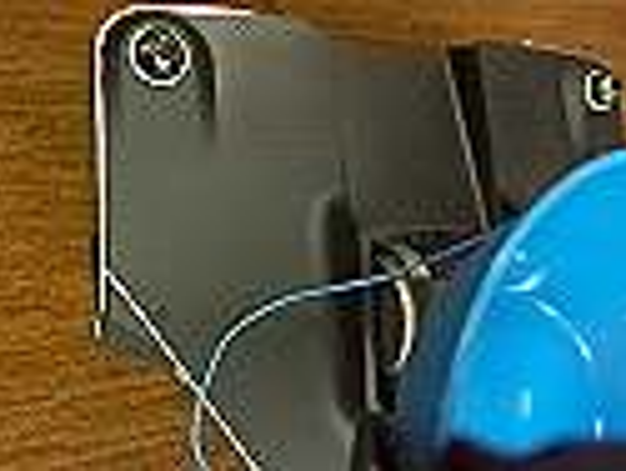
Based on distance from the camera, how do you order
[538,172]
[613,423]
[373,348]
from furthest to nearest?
[538,172], [373,348], [613,423]

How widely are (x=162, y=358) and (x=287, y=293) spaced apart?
0.403ft

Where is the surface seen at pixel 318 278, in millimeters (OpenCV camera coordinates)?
(5, 40, 429)

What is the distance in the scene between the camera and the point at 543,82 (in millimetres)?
569

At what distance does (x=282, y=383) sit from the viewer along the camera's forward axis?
0.41 meters

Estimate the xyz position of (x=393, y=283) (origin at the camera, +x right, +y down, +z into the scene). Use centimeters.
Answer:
(6.6, 3.9, 37.7)

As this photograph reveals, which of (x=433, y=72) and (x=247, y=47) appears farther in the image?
(x=433, y=72)

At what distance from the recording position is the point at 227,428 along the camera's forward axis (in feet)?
1.28

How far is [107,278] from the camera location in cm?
38.4

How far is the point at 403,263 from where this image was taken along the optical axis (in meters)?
0.38

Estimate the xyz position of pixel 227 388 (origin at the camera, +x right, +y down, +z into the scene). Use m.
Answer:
(-0.074, 0.133, 0.394)

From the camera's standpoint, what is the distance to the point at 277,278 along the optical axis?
41.9cm

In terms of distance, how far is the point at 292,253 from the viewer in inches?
16.82

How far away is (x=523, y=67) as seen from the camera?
22.17 inches

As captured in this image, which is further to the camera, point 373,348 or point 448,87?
point 448,87

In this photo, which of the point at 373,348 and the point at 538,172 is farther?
the point at 538,172

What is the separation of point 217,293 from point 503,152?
0.36 meters

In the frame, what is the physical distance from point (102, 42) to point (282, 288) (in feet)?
0.89

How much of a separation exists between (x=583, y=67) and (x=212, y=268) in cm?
53.3

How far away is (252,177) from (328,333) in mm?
162

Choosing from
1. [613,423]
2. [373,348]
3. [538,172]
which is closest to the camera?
[613,423]

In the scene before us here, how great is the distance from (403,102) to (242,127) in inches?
8.39

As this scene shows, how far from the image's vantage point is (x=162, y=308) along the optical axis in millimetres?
390
